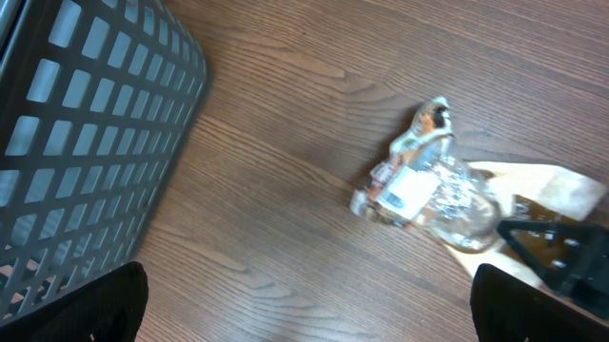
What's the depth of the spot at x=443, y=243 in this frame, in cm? 37.0 cm
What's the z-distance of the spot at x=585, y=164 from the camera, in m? 0.344 m
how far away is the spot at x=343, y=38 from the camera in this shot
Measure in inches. 15.1 in
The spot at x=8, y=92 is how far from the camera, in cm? 17.5 cm
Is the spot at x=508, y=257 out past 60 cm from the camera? No
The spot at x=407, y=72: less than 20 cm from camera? No
